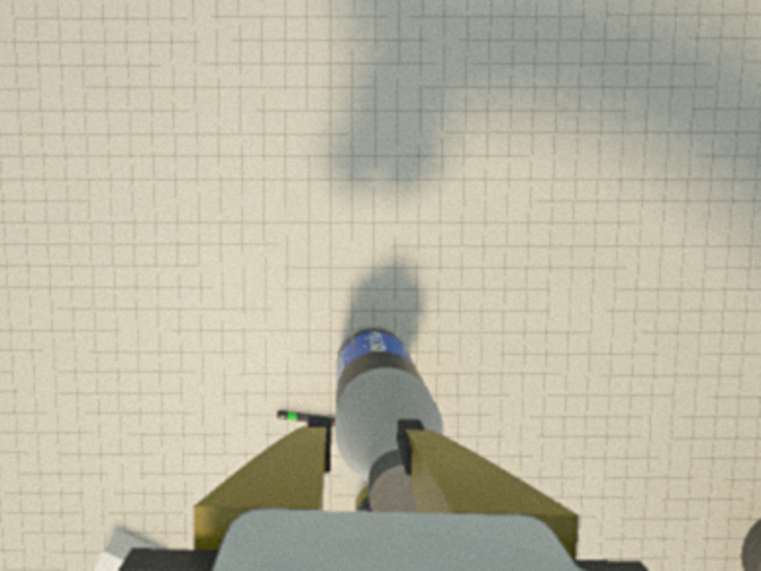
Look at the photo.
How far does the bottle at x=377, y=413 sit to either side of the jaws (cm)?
1.1 cm to the right
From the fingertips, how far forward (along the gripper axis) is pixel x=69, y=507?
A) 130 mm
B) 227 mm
B
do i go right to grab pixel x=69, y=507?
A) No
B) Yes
A
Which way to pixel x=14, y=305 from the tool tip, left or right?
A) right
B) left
B
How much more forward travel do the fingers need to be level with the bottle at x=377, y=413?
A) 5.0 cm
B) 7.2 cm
B
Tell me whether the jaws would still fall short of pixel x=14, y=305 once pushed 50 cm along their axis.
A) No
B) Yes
A
